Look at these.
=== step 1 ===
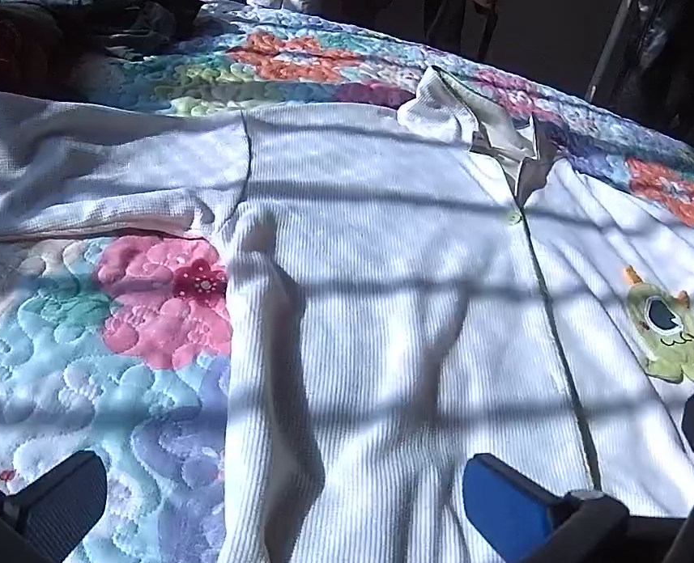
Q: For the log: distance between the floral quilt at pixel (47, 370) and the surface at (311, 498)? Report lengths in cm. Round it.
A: Close to 18 centimeters.
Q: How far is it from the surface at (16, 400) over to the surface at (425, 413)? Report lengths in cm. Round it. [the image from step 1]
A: Around 26 centimeters.
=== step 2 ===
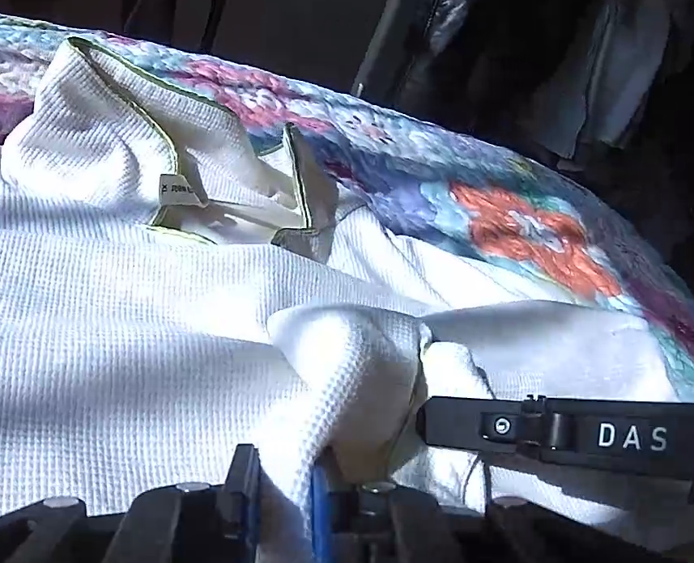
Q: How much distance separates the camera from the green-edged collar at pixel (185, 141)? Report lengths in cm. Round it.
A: Looks like 32 centimeters.
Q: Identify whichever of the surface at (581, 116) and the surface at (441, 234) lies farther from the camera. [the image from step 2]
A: I'd go with the surface at (581, 116).
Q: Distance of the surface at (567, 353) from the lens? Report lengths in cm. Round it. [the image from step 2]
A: Somewhere near 30 centimeters.
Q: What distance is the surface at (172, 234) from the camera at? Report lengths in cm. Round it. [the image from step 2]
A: Roughly 27 centimeters.
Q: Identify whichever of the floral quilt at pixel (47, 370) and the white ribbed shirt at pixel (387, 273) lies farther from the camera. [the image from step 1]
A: The farther one is the white ribbed shirt.
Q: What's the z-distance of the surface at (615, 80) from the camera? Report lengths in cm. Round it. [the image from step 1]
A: It's roughly 119 centimeters from the lens.
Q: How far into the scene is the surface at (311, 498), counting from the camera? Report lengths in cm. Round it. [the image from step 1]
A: 33 centimeters, roughly.
